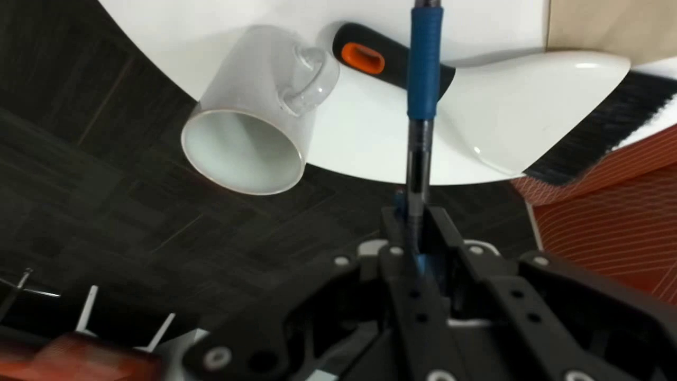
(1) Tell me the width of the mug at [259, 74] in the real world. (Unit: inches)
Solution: Roughly 3.3 inches
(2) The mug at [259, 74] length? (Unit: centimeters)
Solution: Roughly 13.9 centimeters
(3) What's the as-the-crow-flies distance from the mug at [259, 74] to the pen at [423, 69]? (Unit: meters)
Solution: Roughly 0.173 meters
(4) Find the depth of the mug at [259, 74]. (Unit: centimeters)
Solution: Roughly 28.0 centimeters
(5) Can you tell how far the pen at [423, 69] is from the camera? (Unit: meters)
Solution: Roughly 0.138 meters
